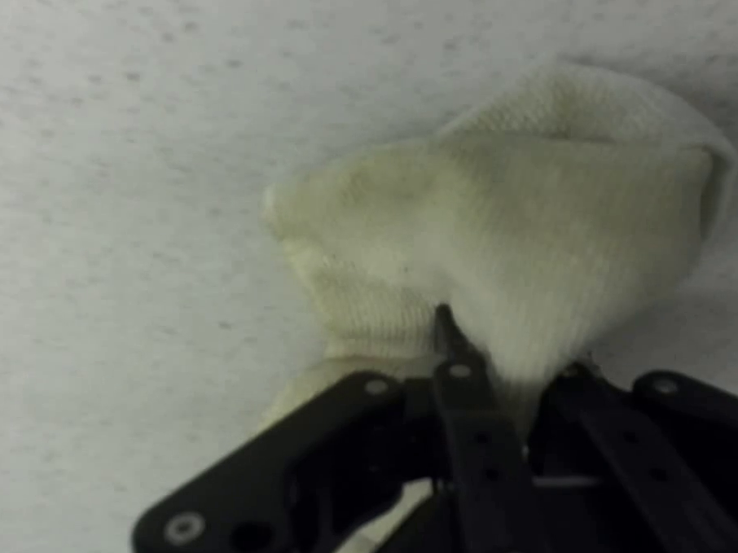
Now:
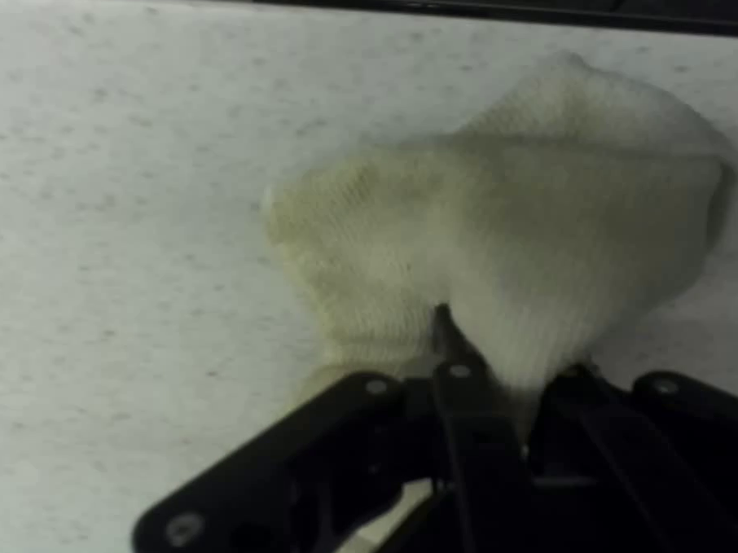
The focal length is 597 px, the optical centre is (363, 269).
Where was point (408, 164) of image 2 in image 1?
moved
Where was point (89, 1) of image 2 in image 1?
out of view
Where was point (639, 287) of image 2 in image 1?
moved
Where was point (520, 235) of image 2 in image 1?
moved
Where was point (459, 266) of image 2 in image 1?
moved
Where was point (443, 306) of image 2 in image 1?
moved
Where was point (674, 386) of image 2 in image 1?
on the gripper
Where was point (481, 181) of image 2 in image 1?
moved
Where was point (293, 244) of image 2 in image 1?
moved
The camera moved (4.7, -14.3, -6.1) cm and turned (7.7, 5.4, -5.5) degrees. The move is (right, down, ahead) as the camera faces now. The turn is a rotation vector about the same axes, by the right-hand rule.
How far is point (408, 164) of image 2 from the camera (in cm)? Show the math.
In image 1: it moved, so can't triangulate
Estimated depth ~ 15.4 cm
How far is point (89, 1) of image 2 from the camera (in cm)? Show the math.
In image 1: out of view, so can't triangulate
Estimated depth ~ 15.5 cm
